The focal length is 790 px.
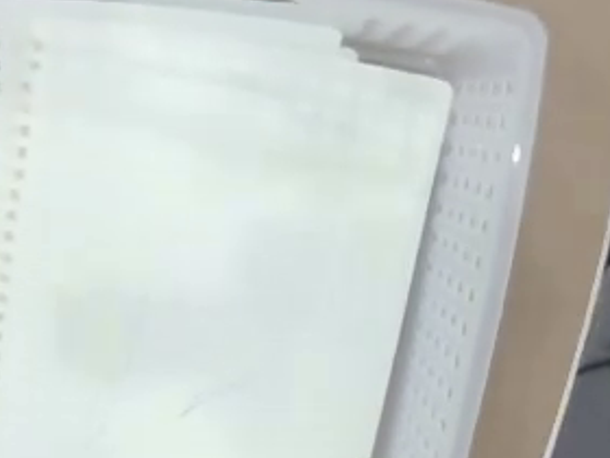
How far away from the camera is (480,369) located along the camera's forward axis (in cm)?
26.1

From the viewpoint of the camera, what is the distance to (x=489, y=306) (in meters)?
0.259

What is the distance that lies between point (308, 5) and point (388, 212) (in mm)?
95

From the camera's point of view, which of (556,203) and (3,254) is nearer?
(3,254)

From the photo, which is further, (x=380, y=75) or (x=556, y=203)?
(x=556, y=203)

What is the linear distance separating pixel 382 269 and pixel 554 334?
3.42 inches

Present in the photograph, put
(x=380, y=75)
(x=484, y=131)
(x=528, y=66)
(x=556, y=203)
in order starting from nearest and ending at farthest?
(x=528, y=66) < (x=484, y=131) < (x=380, y=75) < (x=556, y=203)

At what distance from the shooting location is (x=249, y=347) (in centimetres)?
32.5

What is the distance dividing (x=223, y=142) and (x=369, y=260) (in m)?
0.076

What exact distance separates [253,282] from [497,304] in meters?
0.106

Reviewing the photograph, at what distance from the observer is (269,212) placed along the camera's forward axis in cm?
31.8

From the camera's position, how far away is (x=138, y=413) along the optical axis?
32.6cm

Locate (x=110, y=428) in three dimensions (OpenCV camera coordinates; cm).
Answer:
(-8.3, 8.5, 32.6)

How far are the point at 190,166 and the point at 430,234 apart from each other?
0.101 meters

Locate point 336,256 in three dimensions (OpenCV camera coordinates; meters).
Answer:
(0.013, 0.011, 0.323)

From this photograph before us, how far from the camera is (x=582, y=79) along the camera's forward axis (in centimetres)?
32.6

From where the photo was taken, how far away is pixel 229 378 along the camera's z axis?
32.7 cm

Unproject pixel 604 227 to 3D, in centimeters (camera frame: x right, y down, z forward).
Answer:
(13.3, -0.2, 33.6)

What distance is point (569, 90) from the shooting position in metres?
0.326

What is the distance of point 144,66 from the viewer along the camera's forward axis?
0.301m

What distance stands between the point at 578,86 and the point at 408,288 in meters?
0.115

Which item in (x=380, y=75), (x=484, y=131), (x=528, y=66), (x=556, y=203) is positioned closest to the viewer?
(x=528, y=66)

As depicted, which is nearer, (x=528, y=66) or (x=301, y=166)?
(x=528, y=66)
